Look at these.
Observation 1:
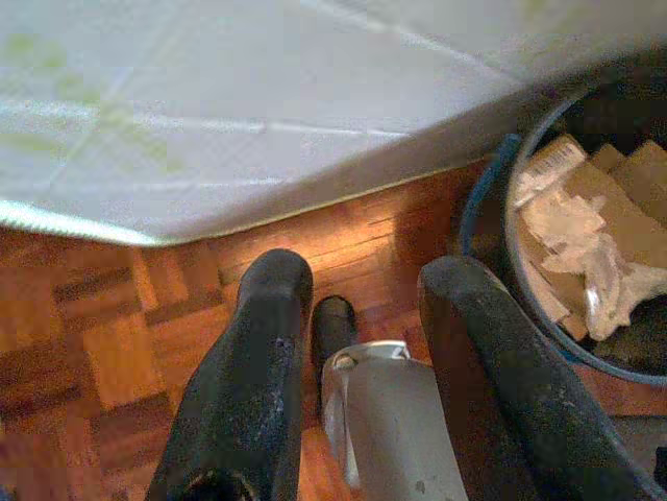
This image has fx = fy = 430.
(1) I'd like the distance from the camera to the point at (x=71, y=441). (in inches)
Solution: About 23.3 in.
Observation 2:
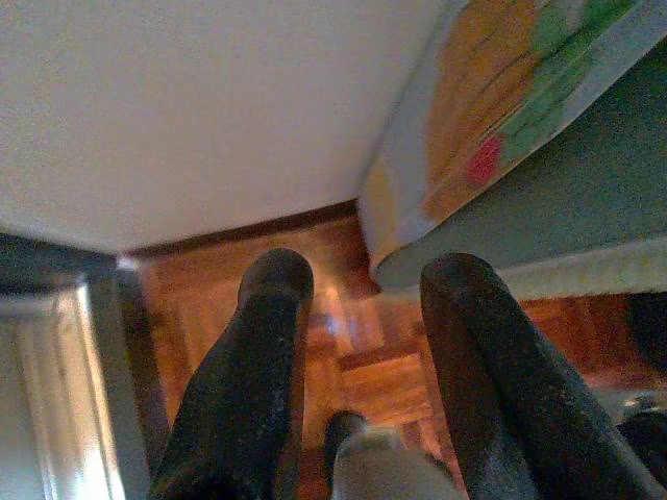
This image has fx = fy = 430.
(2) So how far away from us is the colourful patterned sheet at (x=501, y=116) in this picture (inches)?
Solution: About 7.6 in.
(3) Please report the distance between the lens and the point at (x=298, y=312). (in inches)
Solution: About 3.1 in.
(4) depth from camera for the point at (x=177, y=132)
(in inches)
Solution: About 11.2 in.
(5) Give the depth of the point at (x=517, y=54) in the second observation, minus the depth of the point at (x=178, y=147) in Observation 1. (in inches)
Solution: -2.6 in.
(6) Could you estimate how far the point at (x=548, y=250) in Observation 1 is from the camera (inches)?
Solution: About 20.1 in.
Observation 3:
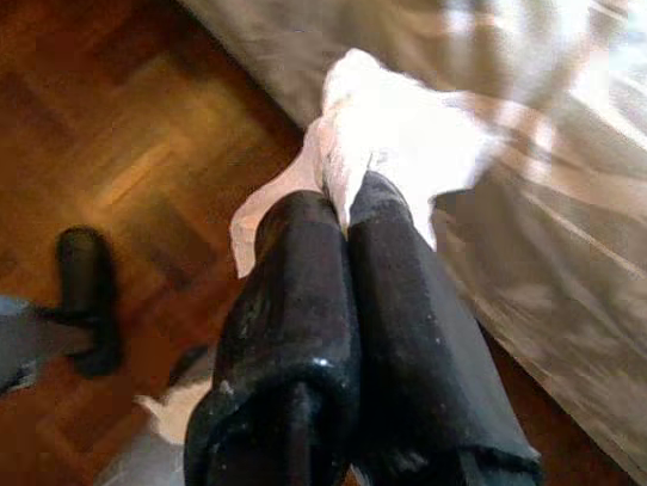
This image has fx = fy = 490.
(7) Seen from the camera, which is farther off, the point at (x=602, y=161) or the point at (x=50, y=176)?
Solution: The point at (x=50, y=176).
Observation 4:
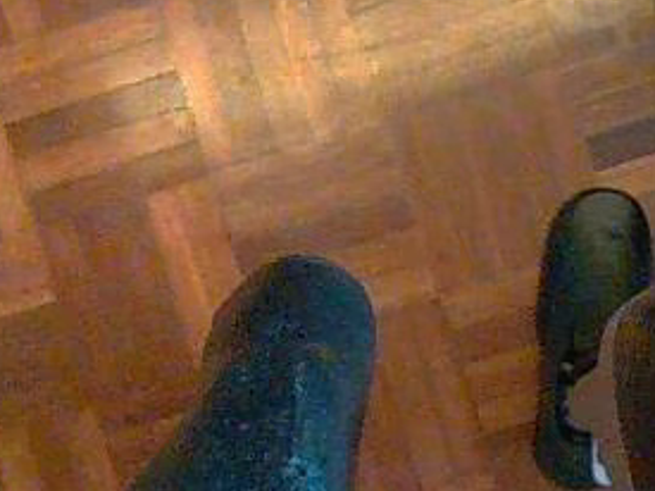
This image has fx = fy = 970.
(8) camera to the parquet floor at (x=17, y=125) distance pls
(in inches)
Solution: About 26.1 in.
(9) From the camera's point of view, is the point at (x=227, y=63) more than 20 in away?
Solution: Yes.
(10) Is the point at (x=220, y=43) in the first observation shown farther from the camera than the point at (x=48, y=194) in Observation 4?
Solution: No.
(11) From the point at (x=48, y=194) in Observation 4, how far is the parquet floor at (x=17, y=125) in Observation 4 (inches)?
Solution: About 2.0 in.
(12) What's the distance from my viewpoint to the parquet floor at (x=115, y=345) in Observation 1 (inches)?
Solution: About 23.8 in.
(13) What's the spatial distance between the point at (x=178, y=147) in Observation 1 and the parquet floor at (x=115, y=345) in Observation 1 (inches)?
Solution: About 18.6 in.
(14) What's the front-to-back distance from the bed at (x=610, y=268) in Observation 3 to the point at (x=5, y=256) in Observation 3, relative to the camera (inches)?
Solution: About 17.9 in.
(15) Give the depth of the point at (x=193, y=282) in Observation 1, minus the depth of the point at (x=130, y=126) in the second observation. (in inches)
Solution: 13.7 in.
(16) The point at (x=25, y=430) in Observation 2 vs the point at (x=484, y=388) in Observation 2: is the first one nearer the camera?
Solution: No.
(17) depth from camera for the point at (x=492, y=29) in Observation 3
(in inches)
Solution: About 7.6 in.
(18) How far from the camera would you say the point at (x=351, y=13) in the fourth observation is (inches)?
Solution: About 24.8 in.
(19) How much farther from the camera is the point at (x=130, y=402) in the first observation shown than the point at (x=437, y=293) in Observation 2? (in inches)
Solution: 19.7 in.
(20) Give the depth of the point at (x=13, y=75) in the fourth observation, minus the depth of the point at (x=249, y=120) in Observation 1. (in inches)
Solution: 17.1 in.
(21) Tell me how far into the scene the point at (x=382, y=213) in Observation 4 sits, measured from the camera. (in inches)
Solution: About 24.6 in.
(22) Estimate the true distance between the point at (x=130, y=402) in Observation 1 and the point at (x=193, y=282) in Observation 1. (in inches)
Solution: About 7.4 in.
